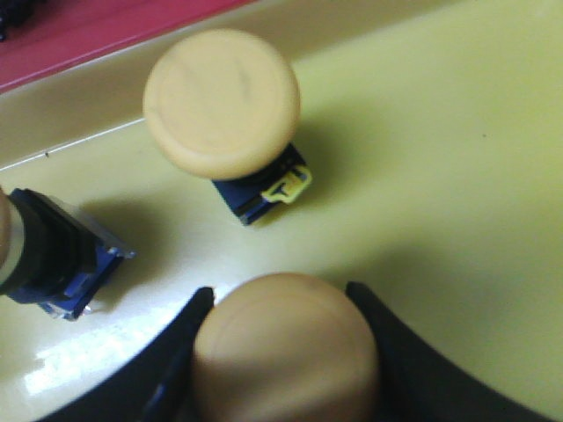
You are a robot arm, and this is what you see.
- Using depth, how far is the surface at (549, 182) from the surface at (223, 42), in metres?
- The distance from the surface at (549, 182) to the surface at (223, 42) is 0.136 m.
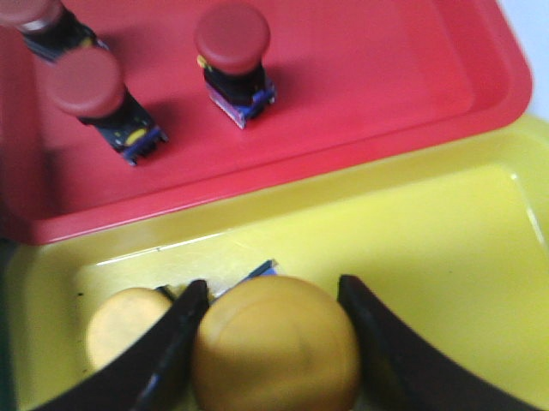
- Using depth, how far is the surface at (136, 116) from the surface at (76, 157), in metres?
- The distance from the surface at (136, 116) to the surface at (76, 157) is 0.066 m.
